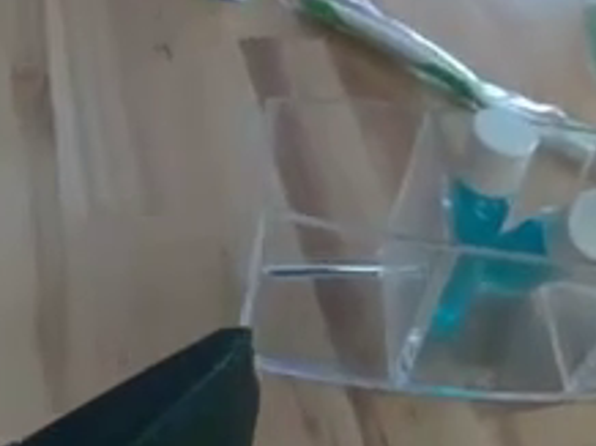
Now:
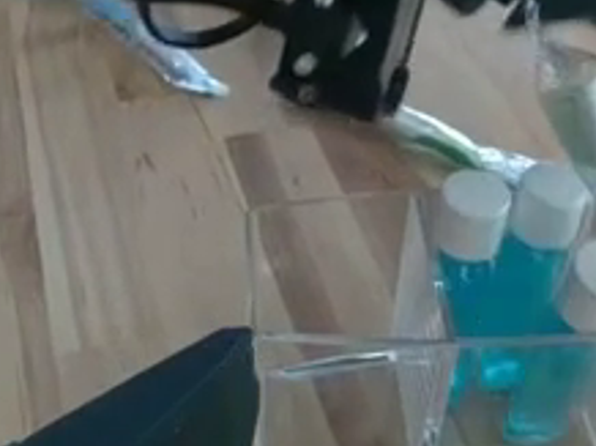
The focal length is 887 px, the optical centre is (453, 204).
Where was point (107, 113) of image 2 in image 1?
[129, 0]
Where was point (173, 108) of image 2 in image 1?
[193, 4]
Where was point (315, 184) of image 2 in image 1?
[324, 94]
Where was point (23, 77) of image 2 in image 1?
out of view
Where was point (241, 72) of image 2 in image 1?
out of view
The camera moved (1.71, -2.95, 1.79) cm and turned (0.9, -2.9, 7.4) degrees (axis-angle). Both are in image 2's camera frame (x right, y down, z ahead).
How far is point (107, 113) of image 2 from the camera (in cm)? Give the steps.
In image 1: (129, 0)
Lens distortion: small
Corrected for the turn = (129, 0) rotated by (-0.9, 2.9, -7.4) degrees = (158, 58)
Disparity in y = 58 - 113 = -55 px
Pixels from centre = 58 - 204 = -146 px
Depth = (focal length * move down - pixels from centre * move ahead) / disparity = (887 * (-2.95) - (-146) * 1.79) / (-55) = (-2616.65 - (-261.34)) / (-55) = -2355.31 / (-55) = 42.8 cm
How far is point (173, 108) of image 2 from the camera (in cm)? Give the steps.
In image 1: (193, 4)
Lens distortion: small
Corrected for the turn = (193, 4) rotated by (-0.9, 2.9, -7.4) degrees = (220, 53)
Disparity in y = 53 - 108 = -55 px
Pixels from centre = 53 - 204 = -151 px
Depth = (focal length * move down - pixels from centre * move ahead) / disparity = (887 * (-2.95) - (-151) * 1.79) / (-55) = (-2616.65 - (-270.29)) / (-55) = -2346.36 / (-55) = 42.7 cm
